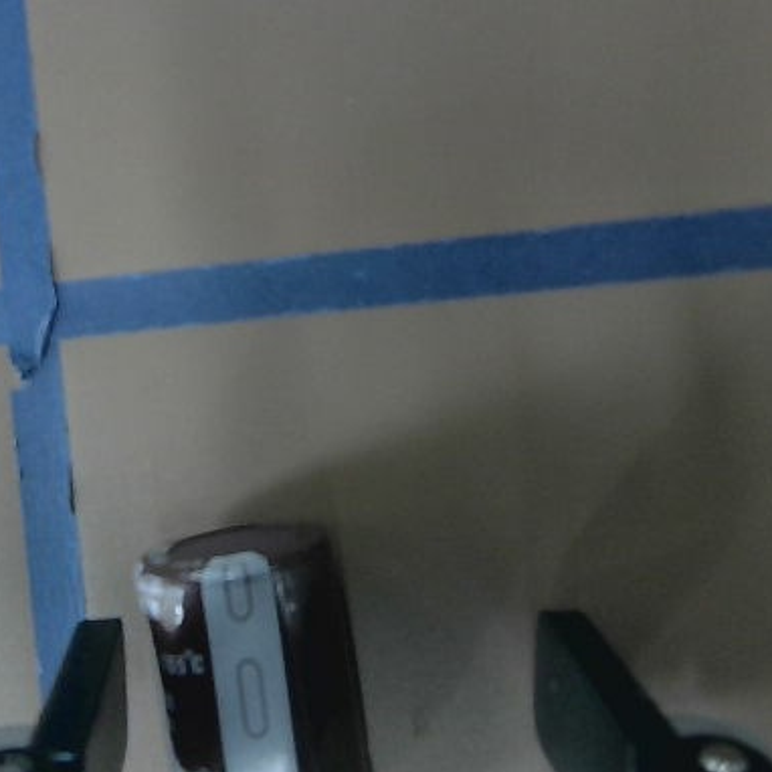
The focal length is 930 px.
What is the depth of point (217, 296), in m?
0.16
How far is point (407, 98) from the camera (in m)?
0.15
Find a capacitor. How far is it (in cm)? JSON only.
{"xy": [243, 605], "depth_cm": 12.7}
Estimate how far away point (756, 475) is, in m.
0.14
